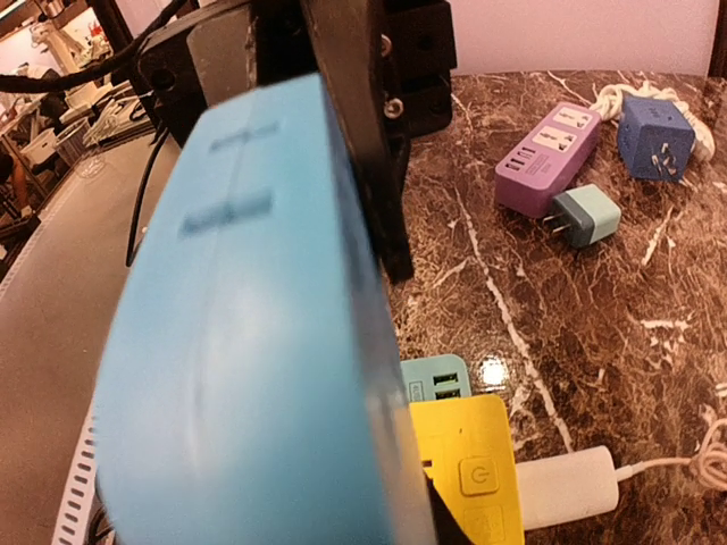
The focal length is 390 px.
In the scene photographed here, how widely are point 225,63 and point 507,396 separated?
216mm

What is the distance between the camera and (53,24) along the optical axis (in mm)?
530

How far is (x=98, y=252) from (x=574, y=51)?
738mm

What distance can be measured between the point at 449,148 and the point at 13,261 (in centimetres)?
69.3

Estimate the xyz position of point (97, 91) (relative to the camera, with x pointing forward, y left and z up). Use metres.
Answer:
(0.954, 0.808, 0.575)

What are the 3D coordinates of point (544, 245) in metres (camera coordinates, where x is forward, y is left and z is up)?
(0.272, -0.146, 0.021)

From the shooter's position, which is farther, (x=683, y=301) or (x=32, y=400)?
(x=32, y=400)

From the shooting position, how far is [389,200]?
0.067m

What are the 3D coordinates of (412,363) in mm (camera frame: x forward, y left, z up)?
(206, -33, -49)

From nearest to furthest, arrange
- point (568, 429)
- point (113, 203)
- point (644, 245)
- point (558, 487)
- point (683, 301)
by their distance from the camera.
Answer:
1. point (558, 487)
2. point (568, 429)
3. point (683, 301)
4. point (644, 245)
5. point (113, 203)

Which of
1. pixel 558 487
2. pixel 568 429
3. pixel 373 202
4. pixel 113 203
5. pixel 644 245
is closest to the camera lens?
pixel 373 202

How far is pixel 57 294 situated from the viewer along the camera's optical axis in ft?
1.257

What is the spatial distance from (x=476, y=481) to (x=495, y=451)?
13 mm

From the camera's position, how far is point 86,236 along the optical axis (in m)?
0.447

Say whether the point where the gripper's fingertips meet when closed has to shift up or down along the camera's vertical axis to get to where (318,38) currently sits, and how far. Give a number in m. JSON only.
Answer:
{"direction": "up", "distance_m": 0.101}

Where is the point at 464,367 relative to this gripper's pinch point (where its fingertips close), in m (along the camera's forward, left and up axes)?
(0.104, -0.059, 0.002)

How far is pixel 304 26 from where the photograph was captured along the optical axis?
0.093 meters

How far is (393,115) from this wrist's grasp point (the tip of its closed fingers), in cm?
10.1

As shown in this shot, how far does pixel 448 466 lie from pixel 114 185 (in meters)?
0.615

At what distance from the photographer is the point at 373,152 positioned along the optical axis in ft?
0.223

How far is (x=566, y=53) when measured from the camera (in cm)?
47.8

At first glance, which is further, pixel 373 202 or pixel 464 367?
pixel 464 367

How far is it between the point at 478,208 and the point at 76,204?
0.611 meters

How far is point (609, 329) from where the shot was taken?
21.6cm

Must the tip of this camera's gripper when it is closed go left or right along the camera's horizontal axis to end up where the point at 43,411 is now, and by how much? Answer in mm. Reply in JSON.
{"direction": "left", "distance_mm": 295}

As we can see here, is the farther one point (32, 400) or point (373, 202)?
point (32, 400)

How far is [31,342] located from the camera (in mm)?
340
